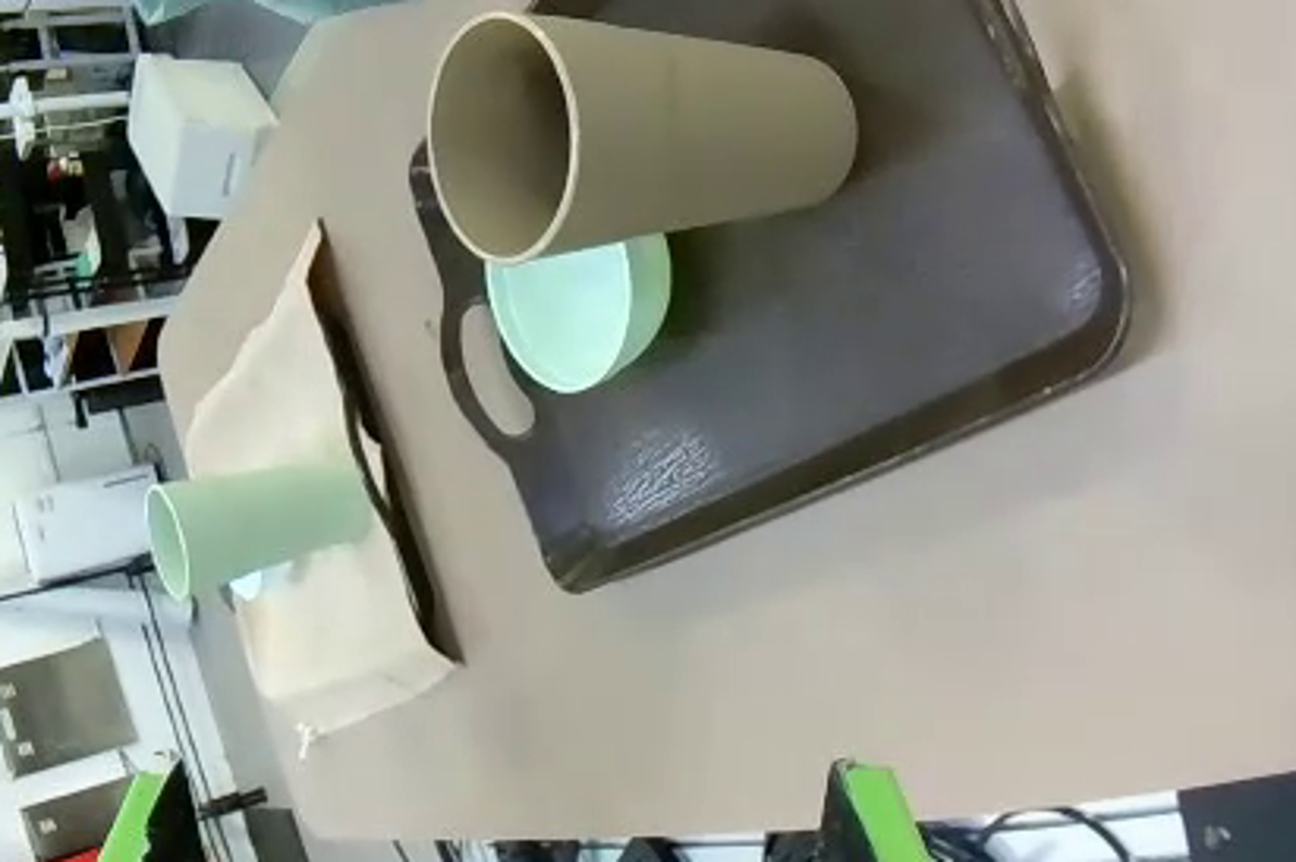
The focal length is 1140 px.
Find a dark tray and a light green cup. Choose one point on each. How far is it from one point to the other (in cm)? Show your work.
Dark tray: at (841, 335), depth ~ 47.1 cm
Light green cup: at (218, 530), depth ~ 78.3 cm
Difference across the image ~ 35.6 cm
Depth difference = 78.3 - 47.1 = 31.2 cm
Distance = sqrt(difference across the image**2 + depth difference**2) = sqrt(35.6**2 + 31.2**2) = 47.3 cm
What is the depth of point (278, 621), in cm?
104.2
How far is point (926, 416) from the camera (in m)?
0.436
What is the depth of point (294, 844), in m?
3.906
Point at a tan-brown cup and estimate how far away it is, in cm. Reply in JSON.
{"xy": [721, 136], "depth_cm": 38.3}
